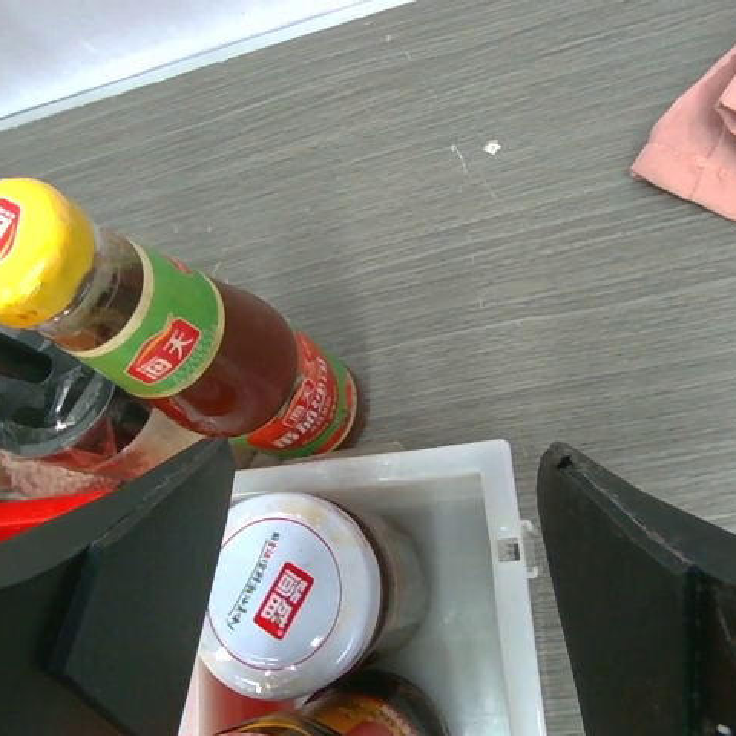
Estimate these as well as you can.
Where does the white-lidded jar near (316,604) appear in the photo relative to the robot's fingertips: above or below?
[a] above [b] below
b

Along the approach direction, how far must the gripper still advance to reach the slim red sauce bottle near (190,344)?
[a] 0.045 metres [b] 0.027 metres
a

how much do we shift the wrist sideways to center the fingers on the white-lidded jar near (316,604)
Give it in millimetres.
left: 19 millimetres

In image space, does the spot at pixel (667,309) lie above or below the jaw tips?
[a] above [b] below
a

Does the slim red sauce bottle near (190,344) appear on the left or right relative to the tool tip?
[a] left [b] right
a

